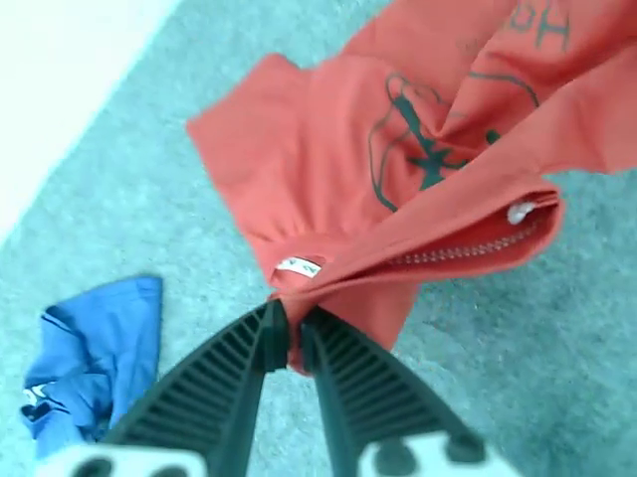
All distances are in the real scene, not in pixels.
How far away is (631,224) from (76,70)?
0.46 metres

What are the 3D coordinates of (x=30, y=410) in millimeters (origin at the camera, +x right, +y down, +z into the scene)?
(-230, 137, 361)

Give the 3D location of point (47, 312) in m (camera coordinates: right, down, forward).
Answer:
(-0.247, 0.066, 0.413)

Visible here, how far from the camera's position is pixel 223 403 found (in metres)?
0.09

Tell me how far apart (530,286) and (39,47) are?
43.1cm

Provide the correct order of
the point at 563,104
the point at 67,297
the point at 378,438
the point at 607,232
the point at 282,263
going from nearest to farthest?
the point at 378,438, the point at 563,104, the point at 607,232, the point at 282,263, the point at 67,297

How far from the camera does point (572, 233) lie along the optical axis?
27.8 centimetres

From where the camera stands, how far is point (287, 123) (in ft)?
1.17

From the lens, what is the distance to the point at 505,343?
281mm

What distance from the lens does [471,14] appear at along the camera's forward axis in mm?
315

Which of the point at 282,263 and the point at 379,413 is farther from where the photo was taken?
the point at 282,263

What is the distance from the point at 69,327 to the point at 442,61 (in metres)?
0.38

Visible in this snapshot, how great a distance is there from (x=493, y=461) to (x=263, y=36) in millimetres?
387

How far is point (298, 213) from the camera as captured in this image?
1.098ft

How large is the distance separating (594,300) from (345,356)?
0.742 ft

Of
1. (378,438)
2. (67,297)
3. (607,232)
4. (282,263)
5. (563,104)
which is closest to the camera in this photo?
(378,438)

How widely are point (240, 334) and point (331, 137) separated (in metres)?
0.25

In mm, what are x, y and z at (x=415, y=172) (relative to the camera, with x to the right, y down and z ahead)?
(67, -46, 306)

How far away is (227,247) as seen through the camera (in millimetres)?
367

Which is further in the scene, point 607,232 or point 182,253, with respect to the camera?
point 182,253

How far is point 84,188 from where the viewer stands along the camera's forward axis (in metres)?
0.44

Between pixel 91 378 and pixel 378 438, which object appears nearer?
pixel 378 438

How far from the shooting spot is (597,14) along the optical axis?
0.637 ft
